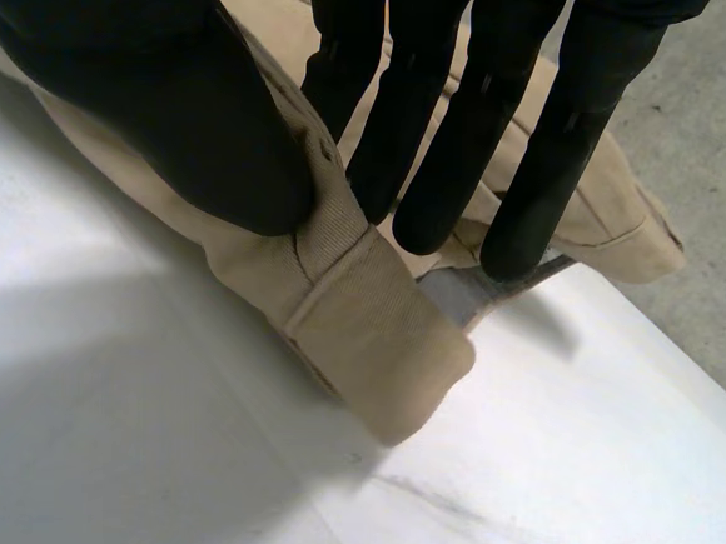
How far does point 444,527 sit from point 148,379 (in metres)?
0.094

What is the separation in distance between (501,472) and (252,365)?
0.100 m

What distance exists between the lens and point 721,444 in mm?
363

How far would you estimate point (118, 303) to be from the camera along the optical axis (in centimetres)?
13.6

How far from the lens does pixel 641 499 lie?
22.5cm

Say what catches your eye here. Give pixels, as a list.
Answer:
- cloth (374, 335)

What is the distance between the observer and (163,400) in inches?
4.84

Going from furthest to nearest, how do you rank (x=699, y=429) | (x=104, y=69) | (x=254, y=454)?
(x=699, y=429) > (x=254, y=454) > (x=104, y=69)

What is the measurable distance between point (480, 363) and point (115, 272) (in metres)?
0.158

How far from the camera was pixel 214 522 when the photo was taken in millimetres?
110

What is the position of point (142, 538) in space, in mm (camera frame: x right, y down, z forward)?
(-45, 55, 100)

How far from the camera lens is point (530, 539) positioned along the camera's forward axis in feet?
0.532

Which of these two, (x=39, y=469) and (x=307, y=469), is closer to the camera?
(x=39, y=469)

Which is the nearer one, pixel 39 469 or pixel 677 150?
pixel 39 469

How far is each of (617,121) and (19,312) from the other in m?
0.598

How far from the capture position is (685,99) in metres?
0.517

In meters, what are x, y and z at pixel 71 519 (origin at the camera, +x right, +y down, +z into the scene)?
(-0.057, 0.049, 0.095)

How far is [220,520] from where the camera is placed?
0.365ft
